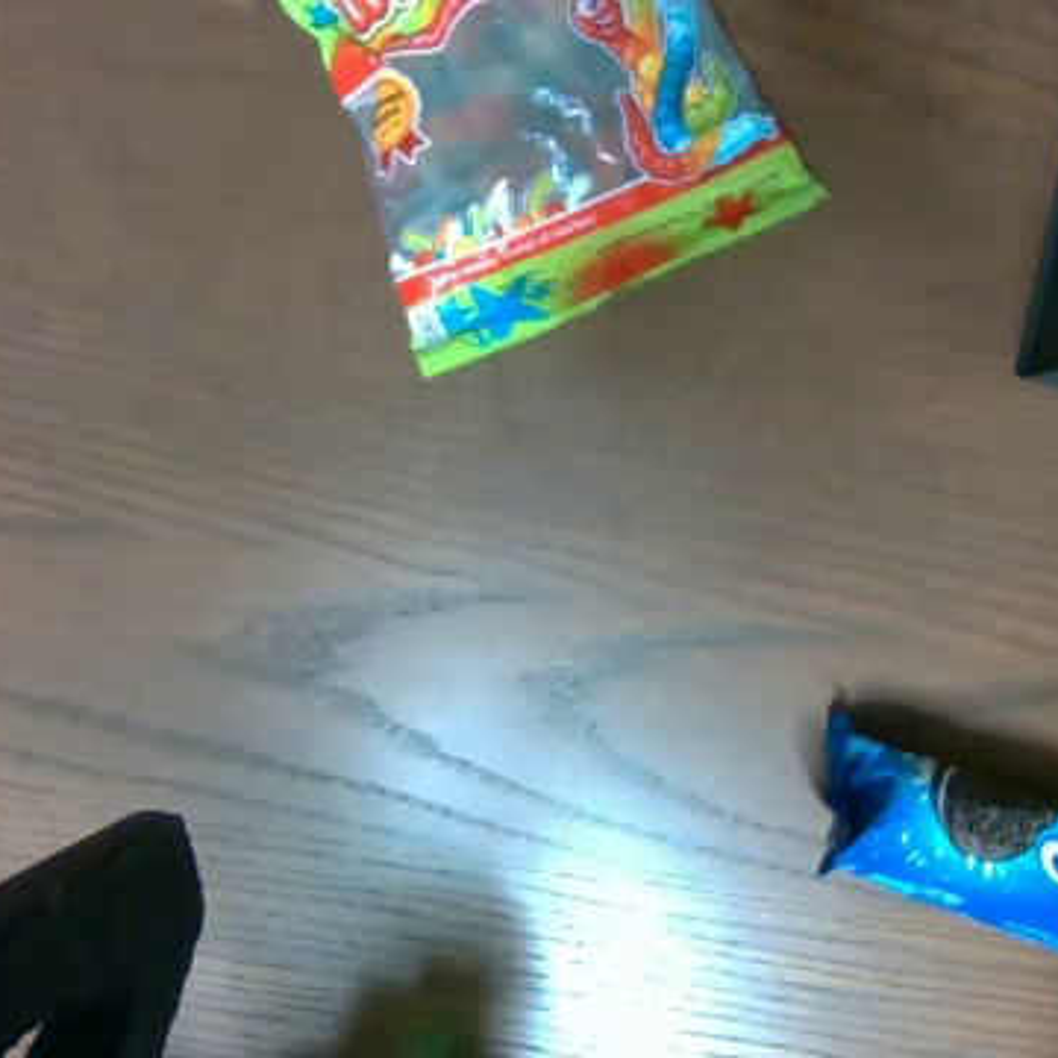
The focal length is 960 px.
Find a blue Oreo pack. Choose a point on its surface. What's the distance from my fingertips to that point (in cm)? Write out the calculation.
Where the fingertips would meet: at (617, 867), depth: about 9.5 cm
Blue Oreo pack: at (977, 853), depth: about 29.9 cm
Forward = object depth - fingertip depth = 29.9 - 9.5 = 20.4 cm
Right of the fingertips: about 11.1 cm
Down from the fingertips: about 6.8 cm
Total distance = sqrt(forward^2 + right^2 + down^2) = sqrt(20.4^2 + 11.1^2 + 6.8^2) = 24.2 cm
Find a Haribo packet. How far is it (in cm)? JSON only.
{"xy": [577, 142], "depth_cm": 29.2}
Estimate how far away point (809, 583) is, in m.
0.334
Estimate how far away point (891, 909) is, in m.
0.342
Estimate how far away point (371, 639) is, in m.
0.330
